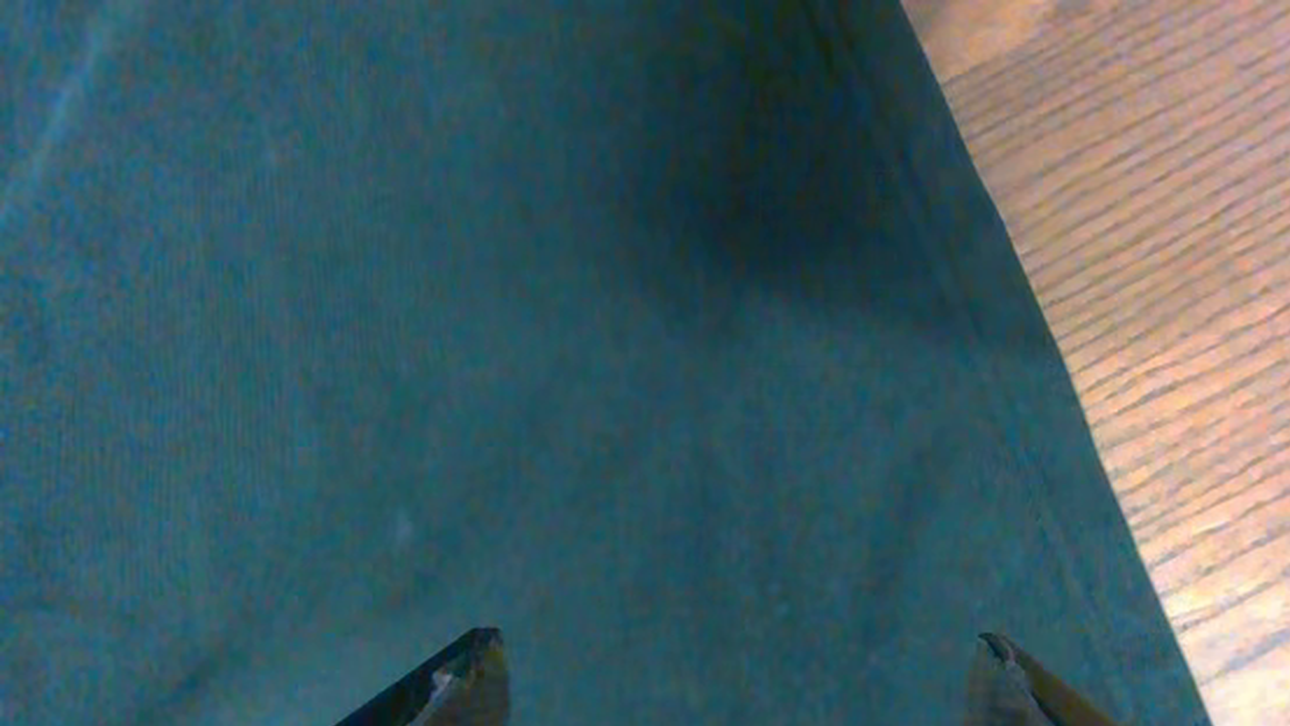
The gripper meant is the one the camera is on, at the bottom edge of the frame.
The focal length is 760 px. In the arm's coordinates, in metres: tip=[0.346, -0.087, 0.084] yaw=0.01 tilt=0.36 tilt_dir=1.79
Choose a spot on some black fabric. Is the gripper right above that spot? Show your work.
Black fabric: at (525, 336)
Where the gripper would land: (769, 526)
Error right in the image ≈ -0.061 m
Error up in the image ≈ 0.047 m
Image right, in the arm's axes = (cos(yaw), sin(yaw)) = (cos(0.01), sin(0.01)) = (1.000, 0.010)
Image up, in the arm's axes = (-sin(yaw), cos(yaw)) = (-0.010, 1.000)
Move = error right · image right + error up · image up = -0.061 · (1.000, 0.010) + 0.047 · (-0.010, 1.000) = (-0.061, 0.046) m
Target = tip + move = (0.346, -0.087) + (-0.061, 0.046) = (0.285, -0.041) m
Distance to move = √((-0.061)² + 0.046²) = 0.076 m
Lined up (within 0.02 m)? 0.076 ≥ 0.02, so no
